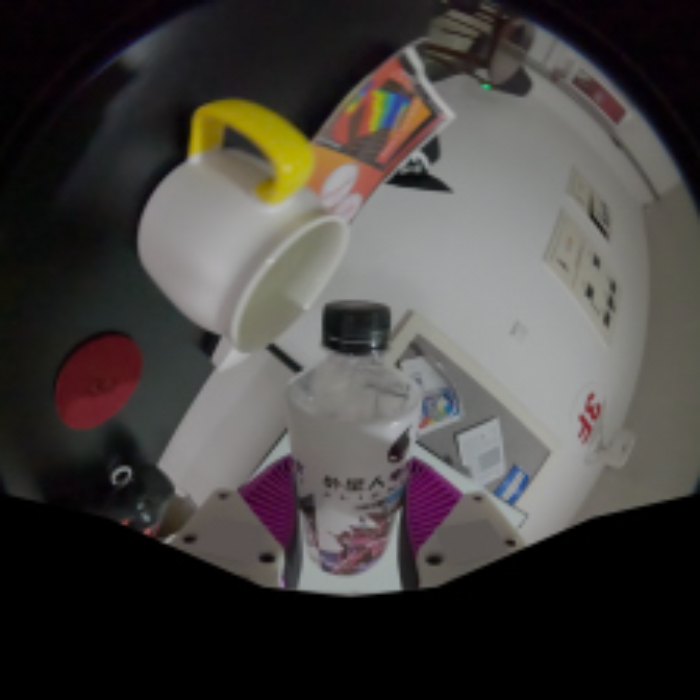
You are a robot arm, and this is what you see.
In this photo, of pixel (x=120, y=335) and pixel (x=264, y=385), the one closer to the camera is pixel (x=120, y=335).
In this photo, of pixel (x=254, y=376) and pixel (x=145, y=342), the one closer to the camera is pixel (x=145, y=342).
The estimated depth of pixel (x=176, y=451) from the camera is 1002mm.
Relative to the camera, pixel (x=548, y=439) sits at a depth of 1032mm.
As far as I can tell, pixel (x=539, y=195) is 1115mm from the camera.
